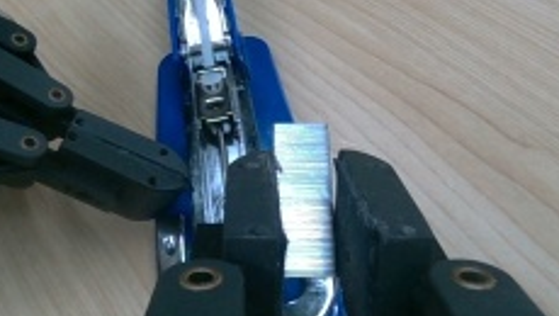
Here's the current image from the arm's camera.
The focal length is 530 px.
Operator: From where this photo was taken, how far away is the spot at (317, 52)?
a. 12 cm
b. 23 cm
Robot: b
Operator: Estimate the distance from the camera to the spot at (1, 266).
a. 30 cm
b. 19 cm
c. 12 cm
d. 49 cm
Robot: b
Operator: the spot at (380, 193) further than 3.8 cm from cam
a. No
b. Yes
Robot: b
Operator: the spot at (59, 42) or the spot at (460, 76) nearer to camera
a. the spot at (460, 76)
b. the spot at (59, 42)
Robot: a
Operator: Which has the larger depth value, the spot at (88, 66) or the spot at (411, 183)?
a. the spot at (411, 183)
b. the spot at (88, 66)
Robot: b
